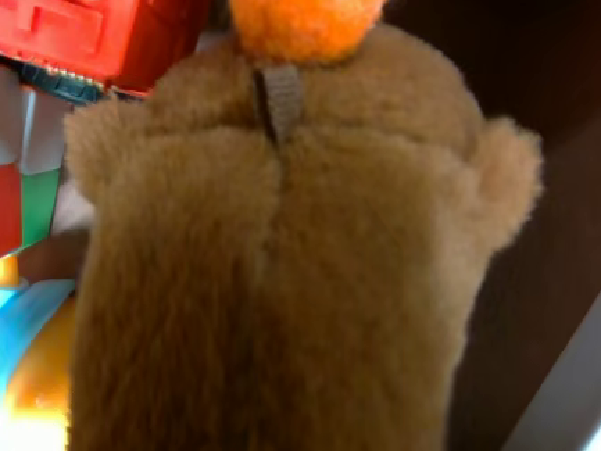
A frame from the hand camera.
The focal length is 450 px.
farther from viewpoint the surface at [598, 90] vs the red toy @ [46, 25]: the surface at [598, 90]
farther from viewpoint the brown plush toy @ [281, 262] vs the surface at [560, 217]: the surface at [560, 217]
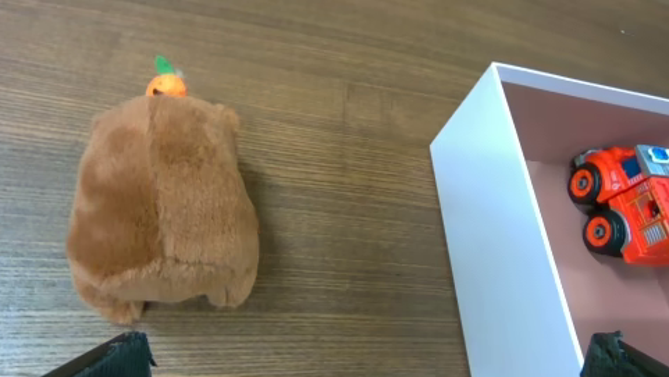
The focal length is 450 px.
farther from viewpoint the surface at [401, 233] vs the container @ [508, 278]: the surface at [401, 233]
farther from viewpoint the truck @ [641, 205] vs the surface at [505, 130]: the truck @ [641, 205]
